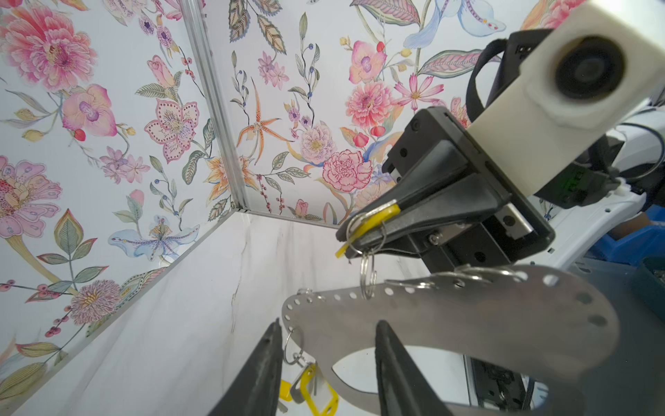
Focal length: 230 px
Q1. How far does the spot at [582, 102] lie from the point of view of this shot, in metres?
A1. Close to 0.084 m.

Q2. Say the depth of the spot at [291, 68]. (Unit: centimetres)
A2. The spot at [291, 68] sits about 63.0 cm away.

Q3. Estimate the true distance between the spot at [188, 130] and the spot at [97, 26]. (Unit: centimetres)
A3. Close to 26.0 cm.

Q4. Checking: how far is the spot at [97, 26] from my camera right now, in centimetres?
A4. The camera is 47.0 cm from the spot at [97, 26].

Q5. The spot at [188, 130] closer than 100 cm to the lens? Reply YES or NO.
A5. YES.

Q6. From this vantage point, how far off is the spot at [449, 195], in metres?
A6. Roughly 0.118 m from the viewpoint.

